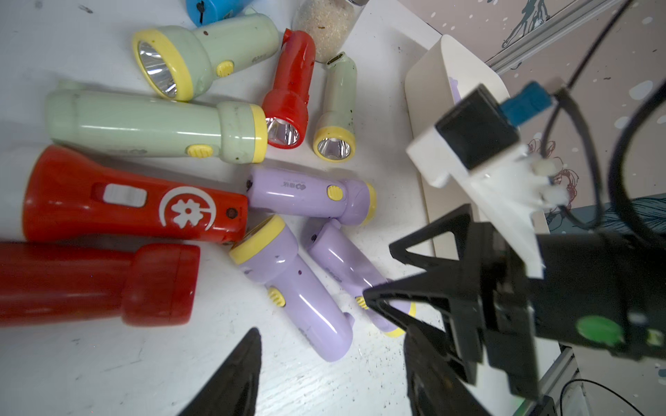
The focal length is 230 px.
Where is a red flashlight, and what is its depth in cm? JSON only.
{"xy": [285, 101], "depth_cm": 20.3}
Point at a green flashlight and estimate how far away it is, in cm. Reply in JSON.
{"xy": [184, 58], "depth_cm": 16.1}
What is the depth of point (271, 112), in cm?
19.6
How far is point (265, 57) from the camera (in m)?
0.230
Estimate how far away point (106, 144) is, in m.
0.139
